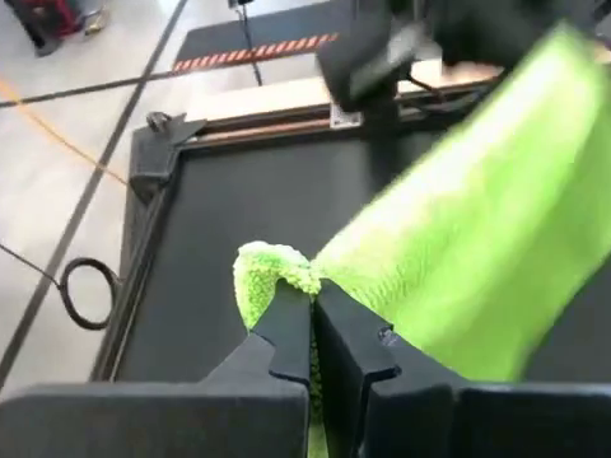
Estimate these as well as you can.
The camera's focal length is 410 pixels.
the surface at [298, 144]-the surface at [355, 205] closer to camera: the surface at [355, 205]
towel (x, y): [271, 275]
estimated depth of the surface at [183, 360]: 52.3 centimeters
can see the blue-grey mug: nope
